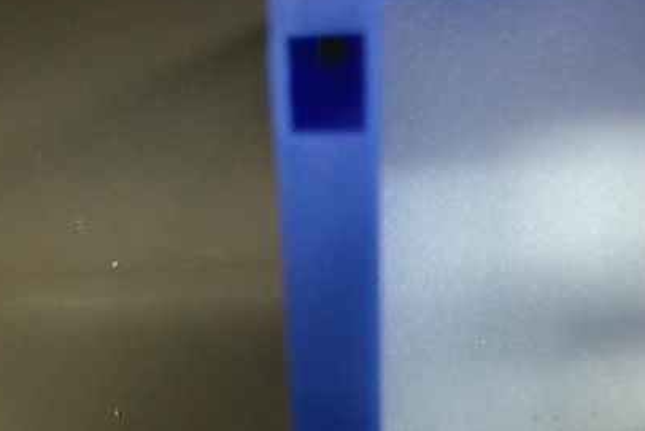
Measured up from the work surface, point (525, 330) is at 0.02 meters.
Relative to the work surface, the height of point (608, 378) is 0.02 meters.
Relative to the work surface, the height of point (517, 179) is 0.02 meters.
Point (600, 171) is 0.02 meters above the work surface.
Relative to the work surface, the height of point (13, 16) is 0.00 meters.
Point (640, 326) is 0.02 meters above the work surface.
